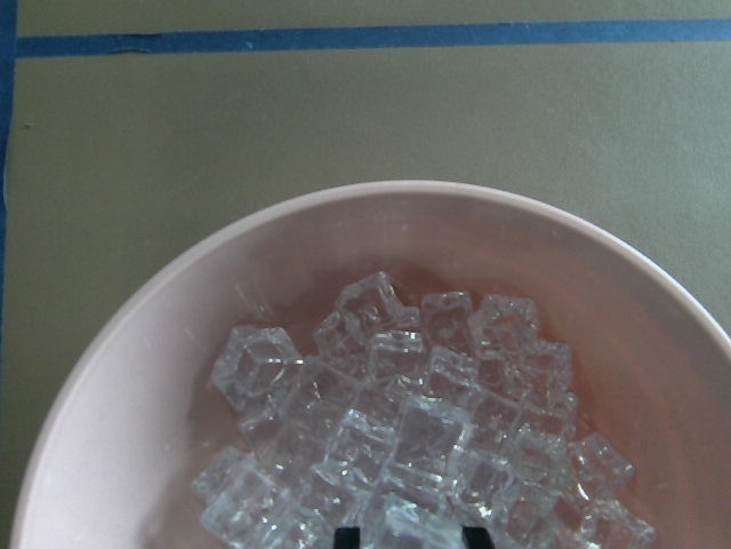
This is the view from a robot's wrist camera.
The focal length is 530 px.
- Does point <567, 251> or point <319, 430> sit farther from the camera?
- For point <567, 251> versus point <319, 430>, the deeper object is point <319, 430>.
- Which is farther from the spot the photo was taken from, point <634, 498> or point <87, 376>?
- Of point <634, 498> and point <87, 376>, the camera is farther from point <634, 498>.
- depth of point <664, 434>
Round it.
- In this image, the depth of point <664, 434> is roughly 17 centimeters.
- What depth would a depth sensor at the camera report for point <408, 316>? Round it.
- From the viewpoint of this photo, point <408, 316> is 20 centimeters away.
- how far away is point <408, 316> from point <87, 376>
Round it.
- distance from point <87, 376> to point <408, 316> is roughly 11 centimeters
